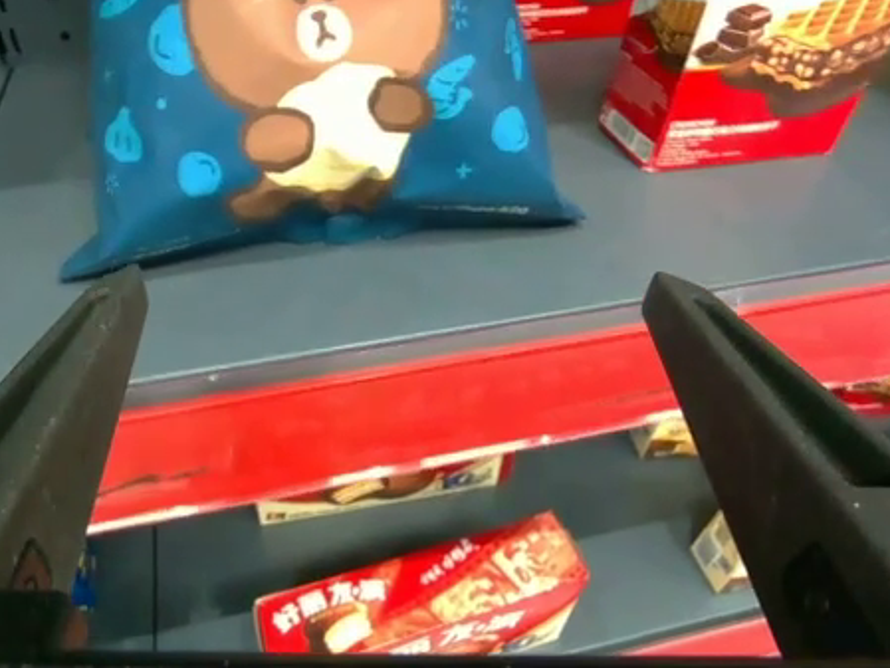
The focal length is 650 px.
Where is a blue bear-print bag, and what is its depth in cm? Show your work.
Position in the image: (320, 106)
Endpoints: (94, 115), (529, 66)
Span in the image = √((529 − 94)² + (115 − 66)²) = 438 px
Actual span ≈ 16.7 cm
Depth = focal length × actual span ÷ span in the image = 650 × 16.7 ÷ 438 = 24.8 cm
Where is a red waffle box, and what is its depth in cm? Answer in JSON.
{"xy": [760, 34], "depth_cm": 27.5}
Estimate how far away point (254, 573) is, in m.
0.615
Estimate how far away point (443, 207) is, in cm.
25.6
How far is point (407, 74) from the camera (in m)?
0.226
